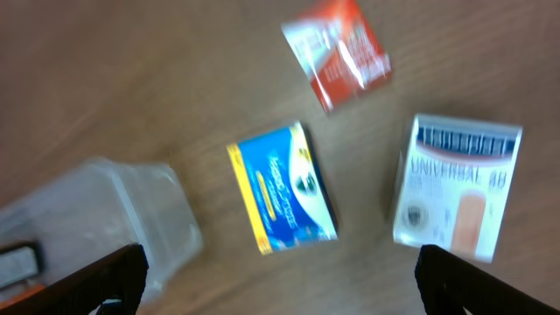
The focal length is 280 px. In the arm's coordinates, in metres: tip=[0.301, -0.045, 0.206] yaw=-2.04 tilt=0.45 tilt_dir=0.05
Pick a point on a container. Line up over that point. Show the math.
Container: at (131, 206)
Going straight down, the gripper lands at: (323, 184)
Offset right in the picture: about -0.160 m
Offset up in the picture: about -0.016 m
Picture right, in the arm's axes = (cos(yaw), sin(yaw)) = (cos(-2.04), sin(-2.04)) = (-0.452, -0.892)
Picture up, in the arm's axes = (-sin(yaw), cos(yaw)) = (0.892, -0.452)
Move = offset right * picture right + offset up * picture up = -0.160 * (-0.452, -0.892) + (-0.016) * (0.892, -0.452) = (0.058, 0.150) m
Target = tip + move = (0.301, -0.045) + (0.058, 0.150) = (0.359, 0.105) m
Length of the move = sqrt(0.058^2 + 0.150^2) = 0.161 m
Already lined up (within 0.02 m)? 0.161 >= 0.02, so no
